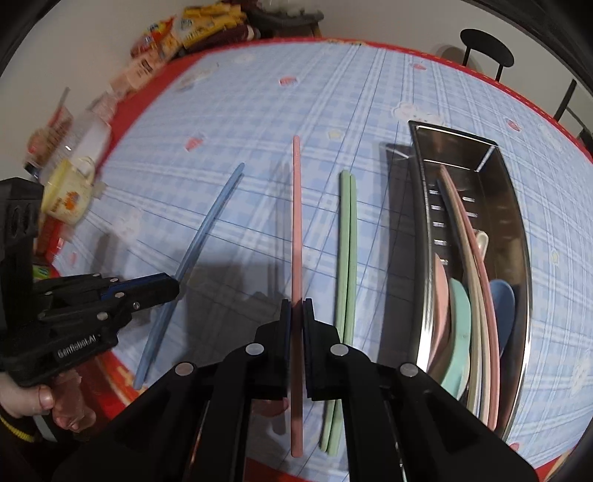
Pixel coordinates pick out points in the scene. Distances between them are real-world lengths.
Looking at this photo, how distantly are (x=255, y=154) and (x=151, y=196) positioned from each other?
5.45 inches

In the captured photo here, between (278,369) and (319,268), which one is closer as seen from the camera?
(278,369)

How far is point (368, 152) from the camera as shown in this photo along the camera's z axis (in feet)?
0.649

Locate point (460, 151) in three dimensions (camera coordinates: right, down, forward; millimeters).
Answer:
(155, -89, 159)

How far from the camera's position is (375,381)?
0.201 ft

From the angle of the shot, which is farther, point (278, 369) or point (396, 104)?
point (396, 104)

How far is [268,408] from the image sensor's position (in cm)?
13.6

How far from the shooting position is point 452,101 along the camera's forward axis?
211 millimetres

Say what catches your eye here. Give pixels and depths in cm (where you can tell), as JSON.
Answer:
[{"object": "yellow cup", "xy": [68, 193]}, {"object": "pink chopstick", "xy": [296, 207]}, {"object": "blue chopstick", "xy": [208, 226], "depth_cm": 19.9}, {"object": "black stool", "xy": [486, 42]}, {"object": "blue checked cloth", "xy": [259, 111], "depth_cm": 25.0}, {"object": "steel tray", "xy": [513, 207]}]

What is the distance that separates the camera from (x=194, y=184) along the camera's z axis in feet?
0.732

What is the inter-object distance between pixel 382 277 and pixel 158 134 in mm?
370

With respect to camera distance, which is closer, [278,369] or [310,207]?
[278,369]

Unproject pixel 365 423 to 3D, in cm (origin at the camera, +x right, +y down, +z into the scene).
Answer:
(1.9, 4.7, 4.5)

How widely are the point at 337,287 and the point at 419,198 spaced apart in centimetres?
8.8

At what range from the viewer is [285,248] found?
17.8cm

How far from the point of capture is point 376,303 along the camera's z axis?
5.96 inches

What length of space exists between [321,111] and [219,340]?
25.7 centimetres

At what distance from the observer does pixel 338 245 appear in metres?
0.171
